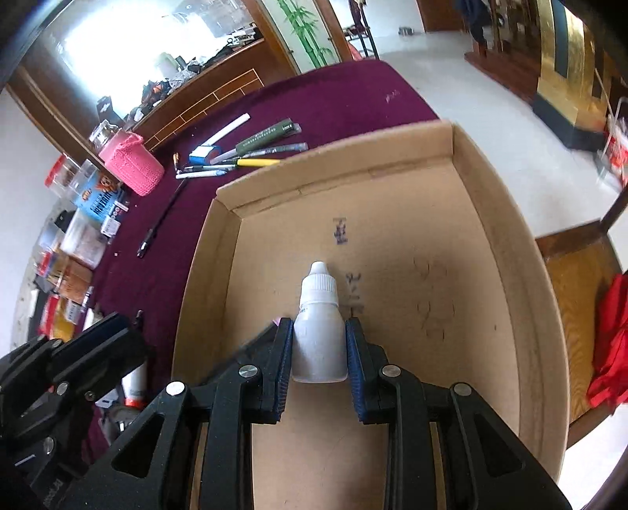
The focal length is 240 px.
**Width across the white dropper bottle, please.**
Around 2.4 cm across.

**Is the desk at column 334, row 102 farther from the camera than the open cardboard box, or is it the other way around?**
It would be the desk.

